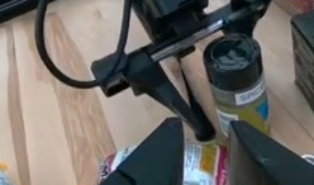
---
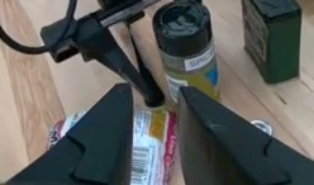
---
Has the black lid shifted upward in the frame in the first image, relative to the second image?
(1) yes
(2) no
(2)
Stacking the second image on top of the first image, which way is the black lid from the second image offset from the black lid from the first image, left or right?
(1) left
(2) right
(1)
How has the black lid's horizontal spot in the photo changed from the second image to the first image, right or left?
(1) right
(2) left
(1)
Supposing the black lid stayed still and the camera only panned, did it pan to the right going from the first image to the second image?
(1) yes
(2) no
(1)
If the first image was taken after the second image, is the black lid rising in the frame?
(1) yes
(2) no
(2)
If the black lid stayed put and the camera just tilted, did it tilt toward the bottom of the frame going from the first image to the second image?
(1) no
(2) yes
(2)
